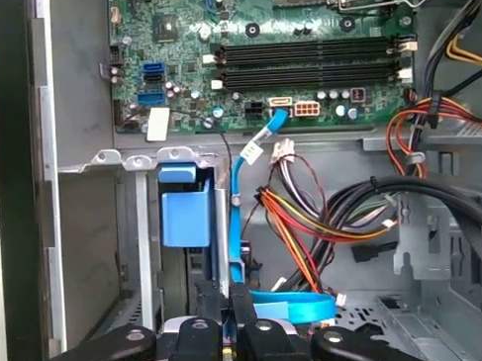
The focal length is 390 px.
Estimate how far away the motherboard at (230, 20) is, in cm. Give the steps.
True size ≈ 24.3 cm
Opposite edges: (109, 20), (414, 20)
Apparent size = 414 - 109 = 305 px
Depth = focal length · true size / apparent size = 390 · 24.3 / 305 = 31.1 cm
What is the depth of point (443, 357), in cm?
24.6
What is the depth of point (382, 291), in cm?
32.6
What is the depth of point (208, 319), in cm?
11.9
